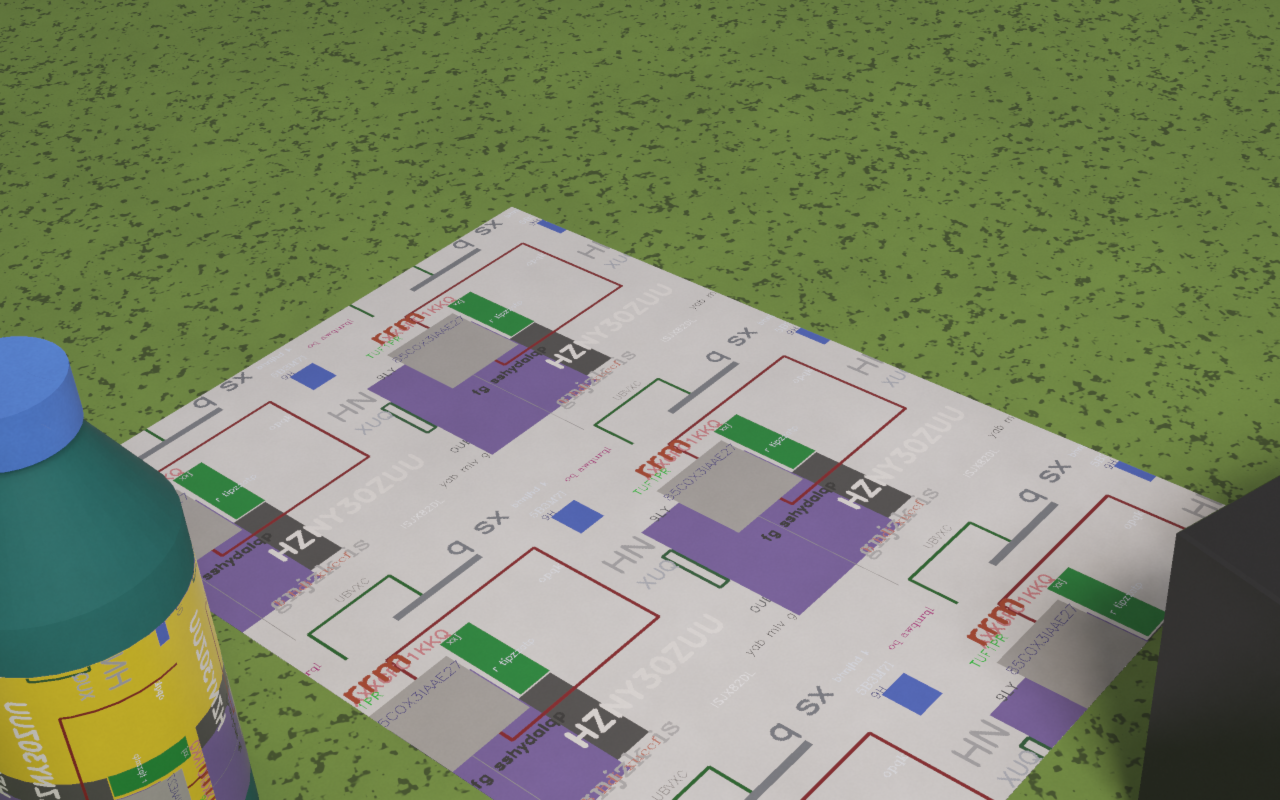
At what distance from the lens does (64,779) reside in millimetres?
417

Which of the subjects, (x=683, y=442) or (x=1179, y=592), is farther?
(x=683, y=442)

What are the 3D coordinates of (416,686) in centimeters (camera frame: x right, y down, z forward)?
(-6.0, 7.7, 50.6)

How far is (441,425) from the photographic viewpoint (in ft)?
1.964

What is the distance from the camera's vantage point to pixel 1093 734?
0.479 metres

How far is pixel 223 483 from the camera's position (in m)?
0.582

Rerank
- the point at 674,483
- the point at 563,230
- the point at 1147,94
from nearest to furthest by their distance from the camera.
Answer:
1. the point at 674,483
2. the point at 563,230
3. the point at 1147,94

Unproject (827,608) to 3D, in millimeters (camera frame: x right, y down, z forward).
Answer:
(52, 57, 521)

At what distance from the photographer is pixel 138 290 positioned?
0.674m

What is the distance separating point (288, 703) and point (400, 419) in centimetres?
12.4

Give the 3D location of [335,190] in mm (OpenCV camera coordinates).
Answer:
(-116, -80, 722)

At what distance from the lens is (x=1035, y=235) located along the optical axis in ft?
2.190

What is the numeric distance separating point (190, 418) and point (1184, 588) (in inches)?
13.13

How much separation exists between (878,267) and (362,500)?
0.202m

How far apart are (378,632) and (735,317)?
0.588ft

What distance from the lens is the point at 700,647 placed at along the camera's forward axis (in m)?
0.512

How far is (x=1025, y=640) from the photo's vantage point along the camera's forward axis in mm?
506

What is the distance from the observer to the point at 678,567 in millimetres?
538

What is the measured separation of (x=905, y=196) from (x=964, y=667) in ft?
0.796

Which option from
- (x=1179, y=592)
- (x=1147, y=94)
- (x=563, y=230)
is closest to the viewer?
(x=1179, y=592)

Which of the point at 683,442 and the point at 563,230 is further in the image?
the point at 563,230

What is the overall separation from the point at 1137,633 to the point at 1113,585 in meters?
0.019
